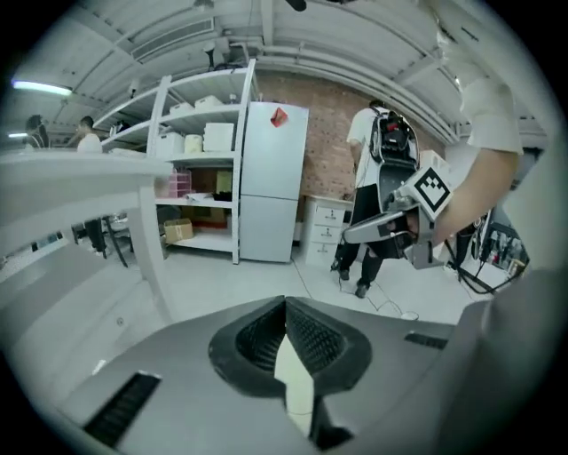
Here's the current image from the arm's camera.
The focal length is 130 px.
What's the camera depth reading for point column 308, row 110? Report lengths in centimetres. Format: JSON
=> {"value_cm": 94.4}
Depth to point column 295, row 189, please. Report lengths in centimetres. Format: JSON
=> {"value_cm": 115.8}
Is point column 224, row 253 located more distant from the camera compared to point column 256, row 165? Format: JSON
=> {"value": true}
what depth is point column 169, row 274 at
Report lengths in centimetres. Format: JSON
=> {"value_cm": 95.6}
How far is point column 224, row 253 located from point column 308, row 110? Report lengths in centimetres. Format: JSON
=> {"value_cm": 169.2}
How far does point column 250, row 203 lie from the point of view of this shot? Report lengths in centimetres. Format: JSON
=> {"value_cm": 117.5}
